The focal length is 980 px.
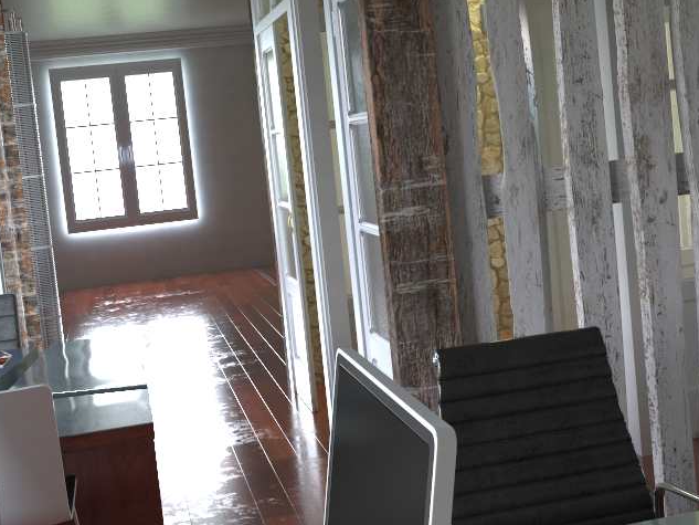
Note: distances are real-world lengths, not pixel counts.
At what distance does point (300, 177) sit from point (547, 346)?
152 inches

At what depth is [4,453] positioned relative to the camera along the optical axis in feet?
9.24

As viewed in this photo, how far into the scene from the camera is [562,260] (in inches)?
208

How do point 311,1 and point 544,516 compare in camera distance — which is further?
point 311,1

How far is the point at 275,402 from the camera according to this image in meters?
5.85

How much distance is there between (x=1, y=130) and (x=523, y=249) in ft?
11.9

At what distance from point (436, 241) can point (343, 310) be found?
2.36 meters

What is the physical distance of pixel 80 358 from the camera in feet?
14.4

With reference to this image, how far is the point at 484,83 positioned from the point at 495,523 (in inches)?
174

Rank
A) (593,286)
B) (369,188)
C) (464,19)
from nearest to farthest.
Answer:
1. (464,19)
2. (593,286)
3. (369,188)

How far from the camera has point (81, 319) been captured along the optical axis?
9.51m

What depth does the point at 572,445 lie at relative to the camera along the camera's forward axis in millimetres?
2330

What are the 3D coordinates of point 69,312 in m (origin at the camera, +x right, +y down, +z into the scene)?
(-2.91, 0.52, 10.07)

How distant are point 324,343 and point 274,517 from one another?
41.9 inches

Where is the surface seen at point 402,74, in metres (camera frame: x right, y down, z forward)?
(0.14, -0.48, 2.49)

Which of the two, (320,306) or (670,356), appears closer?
(670,356)

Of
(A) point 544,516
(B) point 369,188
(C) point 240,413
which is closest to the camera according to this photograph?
(A) point 544,516

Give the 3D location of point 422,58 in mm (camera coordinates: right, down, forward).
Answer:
(187, -525, 2498)

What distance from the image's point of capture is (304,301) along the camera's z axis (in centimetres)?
551

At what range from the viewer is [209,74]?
39.2 ft

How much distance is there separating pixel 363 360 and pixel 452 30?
1371 mm

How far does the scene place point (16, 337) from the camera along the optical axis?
4.85m

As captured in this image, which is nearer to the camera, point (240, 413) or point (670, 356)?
point (670, 356)
